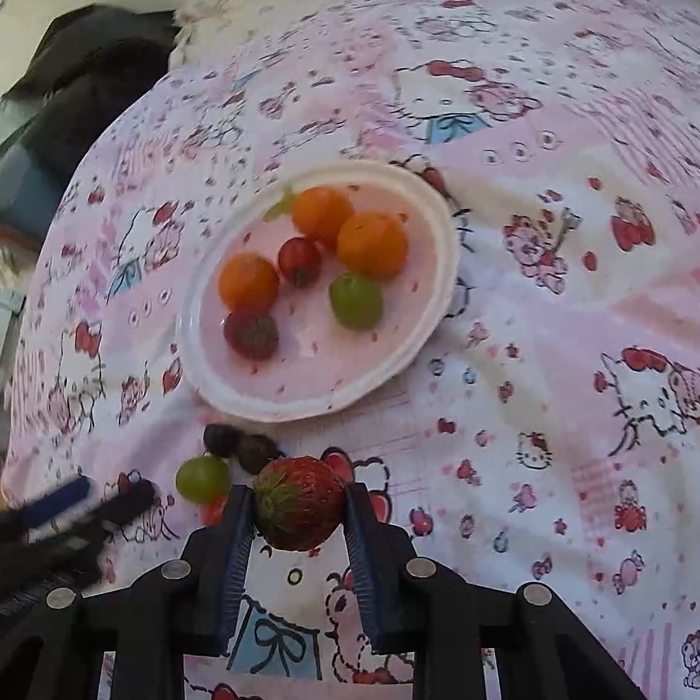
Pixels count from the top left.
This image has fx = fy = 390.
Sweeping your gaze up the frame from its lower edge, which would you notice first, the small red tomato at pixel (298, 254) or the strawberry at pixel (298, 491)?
the strawberry

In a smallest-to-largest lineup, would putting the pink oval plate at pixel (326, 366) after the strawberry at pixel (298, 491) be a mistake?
no

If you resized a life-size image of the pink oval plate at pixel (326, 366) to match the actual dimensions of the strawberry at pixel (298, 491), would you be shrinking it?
yes

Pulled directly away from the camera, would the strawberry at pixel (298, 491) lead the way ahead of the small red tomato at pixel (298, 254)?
no

